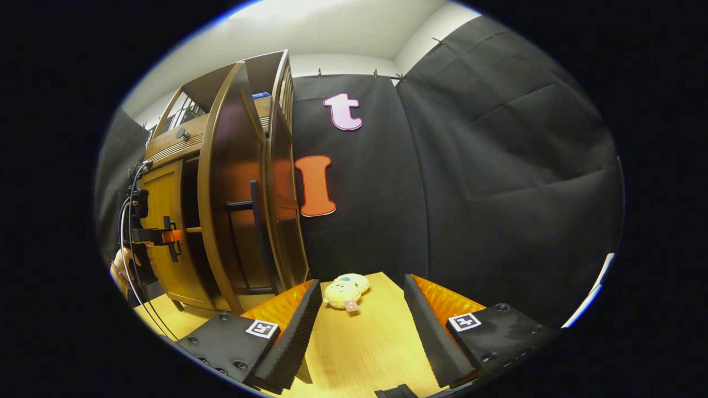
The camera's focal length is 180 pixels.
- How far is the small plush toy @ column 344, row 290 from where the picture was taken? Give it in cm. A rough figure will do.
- 56 centimeters, roughly.
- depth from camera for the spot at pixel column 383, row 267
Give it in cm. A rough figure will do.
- Around 91 centimeters.
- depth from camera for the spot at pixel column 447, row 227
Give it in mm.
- 782 millimeters, roughly.
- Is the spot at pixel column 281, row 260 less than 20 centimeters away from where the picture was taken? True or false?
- false
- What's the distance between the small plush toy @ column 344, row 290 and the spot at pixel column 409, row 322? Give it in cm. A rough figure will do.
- About 27 centimeters apart.
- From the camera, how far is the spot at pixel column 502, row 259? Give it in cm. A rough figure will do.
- Its depth is about 49 centimeters.
